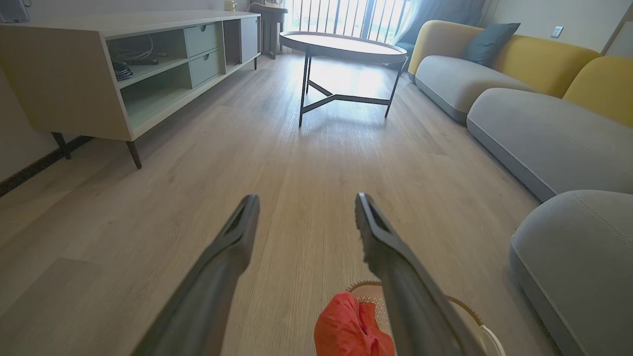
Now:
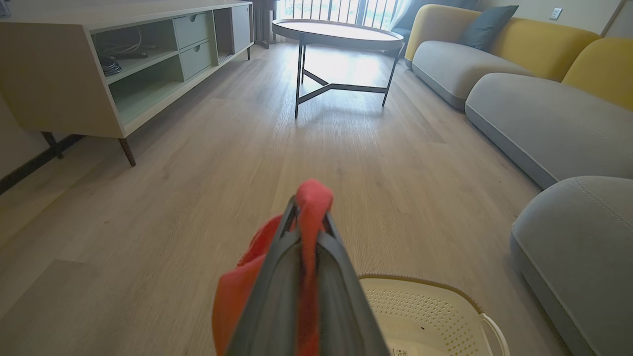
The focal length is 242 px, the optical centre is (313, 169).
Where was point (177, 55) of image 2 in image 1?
[186, 63]
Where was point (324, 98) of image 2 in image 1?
[328, 108]
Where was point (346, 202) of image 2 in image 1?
[347, 211]
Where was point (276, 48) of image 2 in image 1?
[282, 59]
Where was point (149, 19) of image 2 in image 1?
[162, 27]
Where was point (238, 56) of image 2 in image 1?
[245, 66]
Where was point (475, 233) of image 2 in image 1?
[475, 245]
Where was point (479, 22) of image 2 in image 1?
[482, 38]
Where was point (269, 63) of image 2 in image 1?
[275, 73]
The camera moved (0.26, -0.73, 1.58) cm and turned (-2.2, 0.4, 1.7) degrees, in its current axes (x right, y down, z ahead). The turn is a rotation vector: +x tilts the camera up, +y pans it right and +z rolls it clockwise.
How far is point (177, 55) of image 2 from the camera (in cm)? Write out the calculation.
In image 1: (186, 63)
Lens distortion: small
Corrected for the turn = (186, 63) rotated by (2.2, -0.4, -1.7) degrees = (178, 55)
Disparity in x = 178 − 177 = 1 px, too small to triangulate
Depth by eye ≈ 122.6 cm
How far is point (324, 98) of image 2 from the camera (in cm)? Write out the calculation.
In image 1: (328, 108)
Lens distortion: small
Corrected for the turn = (328, 108) rotated by (2.2, -0.4, -1.7) degrees = (324, 98)
Disparity in x = 324 − 324 = 0 px, too small to triangulate
Depth by eye ≈ 180.7 cm
